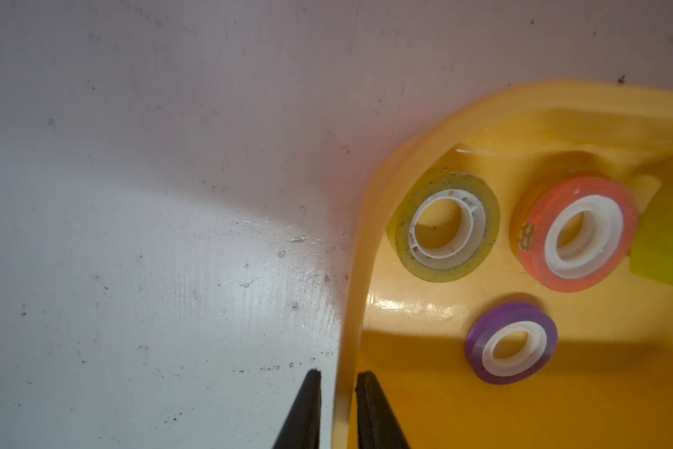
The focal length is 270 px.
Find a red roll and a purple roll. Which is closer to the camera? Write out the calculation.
Red roll: pixel (535, 247), depth ≈ 13.2 cm
Purple roll: pixel (477, 343), depth ≈ 16.1 cm
Depths: 13.2 < 16.1
Answer: red roll
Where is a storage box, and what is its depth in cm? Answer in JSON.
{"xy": [343, 413], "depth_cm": 8.4}
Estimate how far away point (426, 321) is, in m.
0.160
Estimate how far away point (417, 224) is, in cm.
13.6
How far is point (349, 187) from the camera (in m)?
0.133
